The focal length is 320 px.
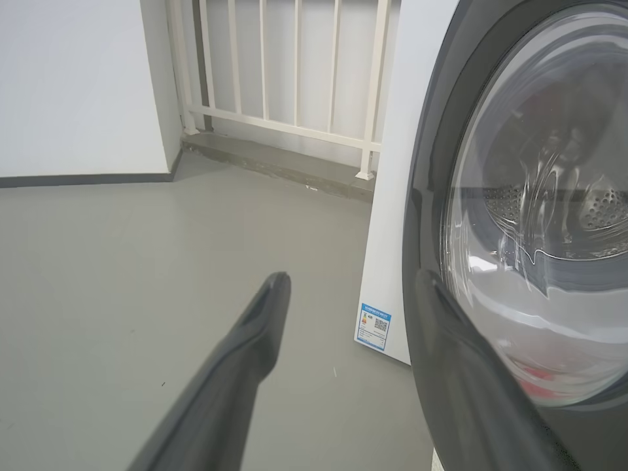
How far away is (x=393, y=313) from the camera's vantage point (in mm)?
619

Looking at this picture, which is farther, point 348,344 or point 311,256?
point 311,256

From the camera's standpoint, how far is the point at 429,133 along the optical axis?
427 mm

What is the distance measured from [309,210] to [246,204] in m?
0.249

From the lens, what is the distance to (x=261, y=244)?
1059 millimetres

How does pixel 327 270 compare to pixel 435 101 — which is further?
pixel 327 270

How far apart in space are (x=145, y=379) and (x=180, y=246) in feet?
1.566

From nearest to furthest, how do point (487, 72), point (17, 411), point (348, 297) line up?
point (487, 72)
point (17, 411)
point (348, 297)

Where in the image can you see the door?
[587,215]

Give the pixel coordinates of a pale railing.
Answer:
(297,73)

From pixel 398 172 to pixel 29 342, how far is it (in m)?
0.811

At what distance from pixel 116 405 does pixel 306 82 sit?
1.206m

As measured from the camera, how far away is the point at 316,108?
1329 millimetres

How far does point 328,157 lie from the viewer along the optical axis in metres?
1.469

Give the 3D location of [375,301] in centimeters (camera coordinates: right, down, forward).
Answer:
(12.2, 13.0, 63.3)

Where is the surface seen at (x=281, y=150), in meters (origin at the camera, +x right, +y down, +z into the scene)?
(-0.159, -0.421, 1.590)

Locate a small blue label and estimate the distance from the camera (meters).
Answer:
(374, 326), 0.660 meters

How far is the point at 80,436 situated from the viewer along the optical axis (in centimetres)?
54.3

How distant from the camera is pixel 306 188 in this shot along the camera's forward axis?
146.9 cm

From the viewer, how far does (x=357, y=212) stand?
1280 mm
